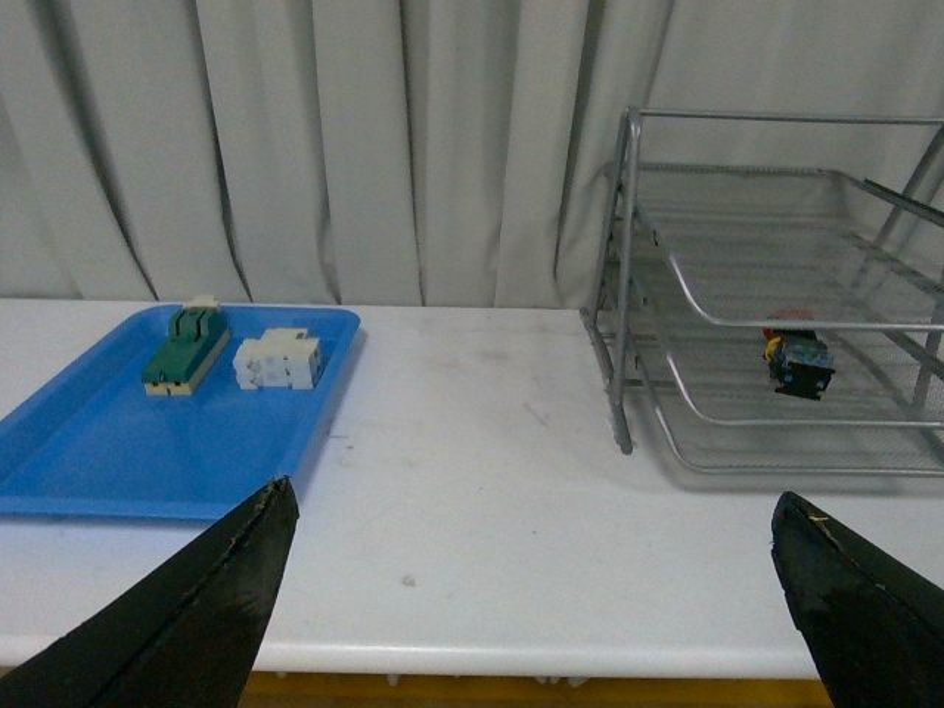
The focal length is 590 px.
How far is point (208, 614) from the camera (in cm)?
7.4
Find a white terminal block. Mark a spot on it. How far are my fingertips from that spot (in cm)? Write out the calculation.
Where the fingertips would meet: pixel (523, 486), depth ~ 10.2 cm
White terminal block: pixel (278, 362), depth ~ 56.6 cm
Ahead = object depth - fingertip depth = 56.6 - 10.2 = 46.4 cm
Right of the fingertips ~ -19.5 cm
Down from the fingertips ~ -2.2 cm
Distance = sqrt(ahead**2 + right**2 + down**2) = sqrt(46.4**2 + (-19.5)**2 + (-2.2)**2) = 50.4 cm
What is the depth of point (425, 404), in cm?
57.8
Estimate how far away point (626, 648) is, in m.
0.359
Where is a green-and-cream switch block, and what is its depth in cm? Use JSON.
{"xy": [186, 350], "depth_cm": 59.0}
